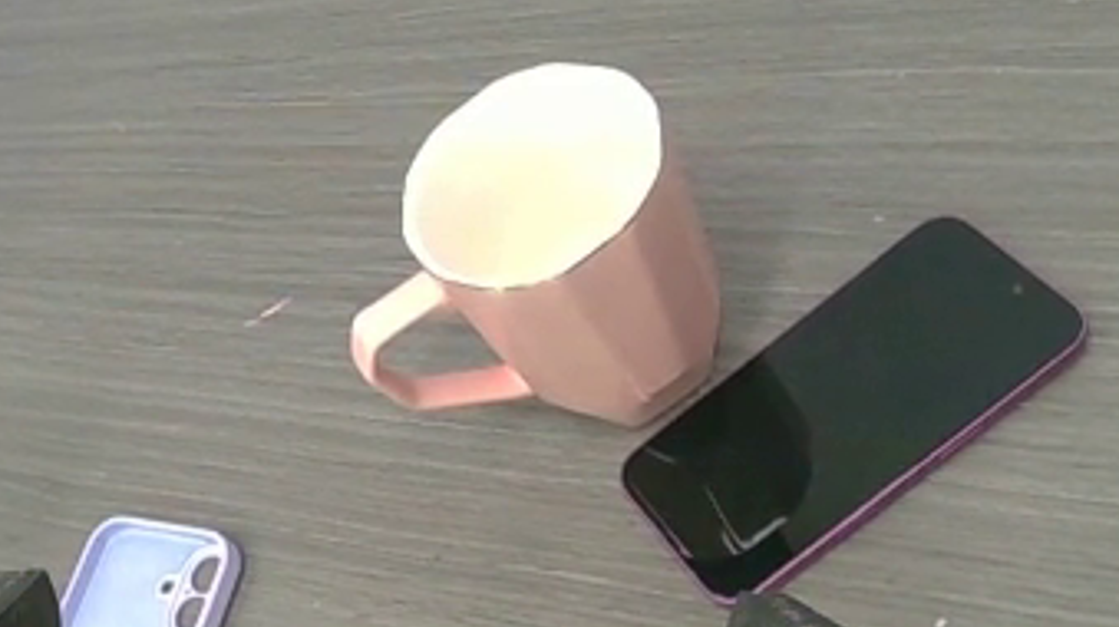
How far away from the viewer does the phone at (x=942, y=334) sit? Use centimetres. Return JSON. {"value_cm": 41.5}
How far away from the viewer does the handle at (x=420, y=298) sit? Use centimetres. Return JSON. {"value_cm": 39.8}
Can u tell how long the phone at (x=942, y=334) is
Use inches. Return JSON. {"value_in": 5.7}
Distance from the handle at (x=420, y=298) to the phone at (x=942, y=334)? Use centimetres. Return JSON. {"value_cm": 16.9}
